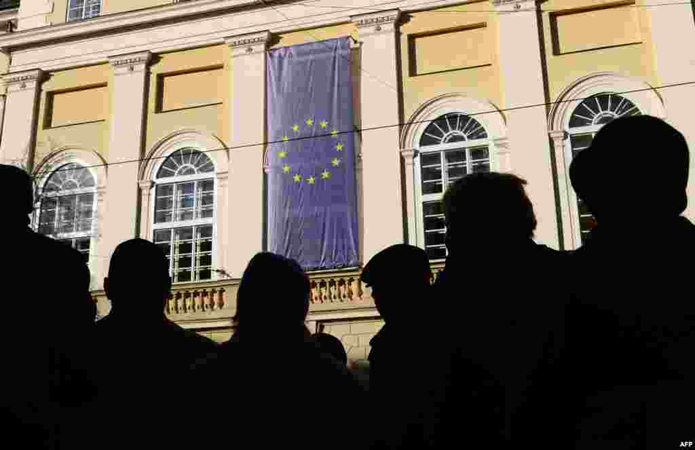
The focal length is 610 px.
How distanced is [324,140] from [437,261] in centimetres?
369

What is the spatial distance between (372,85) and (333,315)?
5362 millimetres

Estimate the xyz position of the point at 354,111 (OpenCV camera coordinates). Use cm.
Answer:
(16, -260, 1402)

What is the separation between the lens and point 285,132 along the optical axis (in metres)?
13.9

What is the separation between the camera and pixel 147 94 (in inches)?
606

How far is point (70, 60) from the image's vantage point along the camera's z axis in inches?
630

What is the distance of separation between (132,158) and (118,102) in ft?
5.11

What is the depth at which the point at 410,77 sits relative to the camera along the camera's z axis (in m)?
14.1

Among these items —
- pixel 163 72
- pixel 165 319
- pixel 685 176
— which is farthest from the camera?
pixel 163 72

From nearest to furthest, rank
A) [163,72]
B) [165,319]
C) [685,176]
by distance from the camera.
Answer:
1. [685,176]
2. [165,319]
3. [163,72]

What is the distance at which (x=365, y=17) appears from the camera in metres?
14.4

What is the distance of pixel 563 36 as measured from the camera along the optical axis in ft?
44.1

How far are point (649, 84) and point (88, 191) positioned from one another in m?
13.0

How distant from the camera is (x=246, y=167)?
14.2m

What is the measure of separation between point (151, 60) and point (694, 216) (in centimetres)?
1293

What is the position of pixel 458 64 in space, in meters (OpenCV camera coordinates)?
(2.53, -3.65, 13.91)

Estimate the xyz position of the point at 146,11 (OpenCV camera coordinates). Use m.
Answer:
(-5.15, -5.47, 15.67)

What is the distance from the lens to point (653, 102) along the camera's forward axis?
12.4 m

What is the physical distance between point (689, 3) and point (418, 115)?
5.95 metres

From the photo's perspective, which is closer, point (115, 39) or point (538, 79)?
point (538, 79)

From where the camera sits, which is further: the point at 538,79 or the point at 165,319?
the point at 538,79

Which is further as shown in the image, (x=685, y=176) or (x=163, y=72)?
(x=163, y=72)

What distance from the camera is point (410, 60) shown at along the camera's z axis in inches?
559
